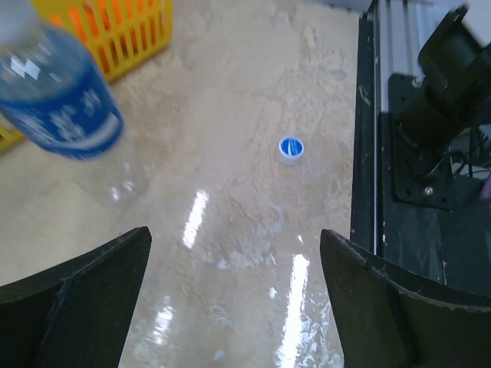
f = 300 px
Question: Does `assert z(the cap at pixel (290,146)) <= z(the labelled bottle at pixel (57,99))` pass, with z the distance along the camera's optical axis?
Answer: No

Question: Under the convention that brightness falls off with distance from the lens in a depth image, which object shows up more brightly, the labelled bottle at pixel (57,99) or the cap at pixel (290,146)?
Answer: The labelled bottle

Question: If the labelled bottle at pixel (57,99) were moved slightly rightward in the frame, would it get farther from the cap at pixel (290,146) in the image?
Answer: No

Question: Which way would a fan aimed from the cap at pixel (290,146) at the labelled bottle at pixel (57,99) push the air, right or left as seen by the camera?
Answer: Left

